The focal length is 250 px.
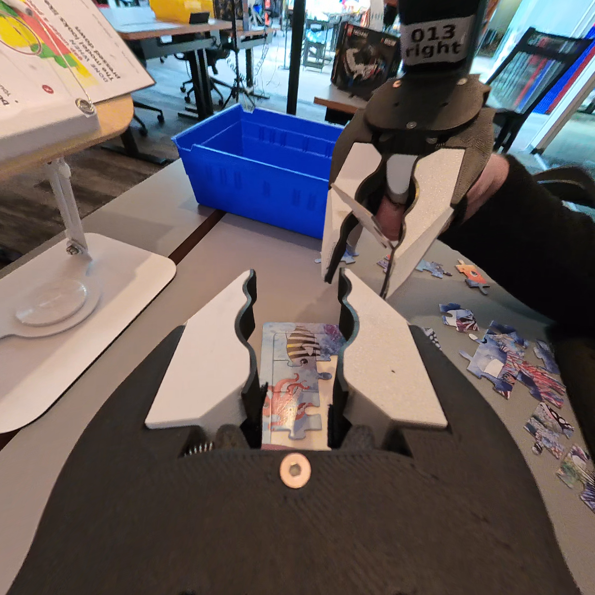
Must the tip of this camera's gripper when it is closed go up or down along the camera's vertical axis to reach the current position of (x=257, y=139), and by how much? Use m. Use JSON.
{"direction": "up", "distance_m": 0.305}

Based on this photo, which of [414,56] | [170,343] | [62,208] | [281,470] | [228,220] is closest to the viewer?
[281,470]

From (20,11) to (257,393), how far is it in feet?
1.12

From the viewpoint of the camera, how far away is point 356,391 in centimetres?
6.8

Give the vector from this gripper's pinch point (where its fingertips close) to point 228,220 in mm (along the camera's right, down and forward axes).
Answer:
(-114, -112, 262)

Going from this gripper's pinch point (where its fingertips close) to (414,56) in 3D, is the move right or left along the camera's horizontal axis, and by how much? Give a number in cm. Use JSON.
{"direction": "right", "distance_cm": 7.7}

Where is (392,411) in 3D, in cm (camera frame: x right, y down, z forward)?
(2.4, 2.9, 6.4)

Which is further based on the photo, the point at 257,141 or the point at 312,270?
the point at 257,141

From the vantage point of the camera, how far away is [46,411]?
0.711ft

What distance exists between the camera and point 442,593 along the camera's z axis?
36 mm

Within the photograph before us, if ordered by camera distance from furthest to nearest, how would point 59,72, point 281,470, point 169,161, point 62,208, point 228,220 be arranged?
1. point 169,161
2. point 228,220
3. point 62,208
4. point 59,72
5. point 281,470

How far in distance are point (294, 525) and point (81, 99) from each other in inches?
11.73

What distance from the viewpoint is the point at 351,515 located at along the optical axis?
1.71 inches

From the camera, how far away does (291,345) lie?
0.28 meters

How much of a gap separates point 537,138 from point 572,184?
4109mm

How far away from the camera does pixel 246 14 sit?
222.8 centimetres

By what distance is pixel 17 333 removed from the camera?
248mm

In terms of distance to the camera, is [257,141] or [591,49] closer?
[257,141]

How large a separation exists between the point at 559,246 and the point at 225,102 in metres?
3.62

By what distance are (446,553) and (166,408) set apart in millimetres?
64

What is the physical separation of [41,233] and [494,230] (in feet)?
6.56

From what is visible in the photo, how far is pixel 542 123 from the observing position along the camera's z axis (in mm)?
3399

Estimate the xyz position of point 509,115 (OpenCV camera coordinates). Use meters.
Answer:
(1.292, -1.107, 1.521)

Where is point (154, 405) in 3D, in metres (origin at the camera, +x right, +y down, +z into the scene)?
(-0.037, 0.028, 0.065)

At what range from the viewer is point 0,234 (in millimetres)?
1354

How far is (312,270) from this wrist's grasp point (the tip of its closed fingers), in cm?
21.3

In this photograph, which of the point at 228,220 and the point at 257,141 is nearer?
the point at 228,220
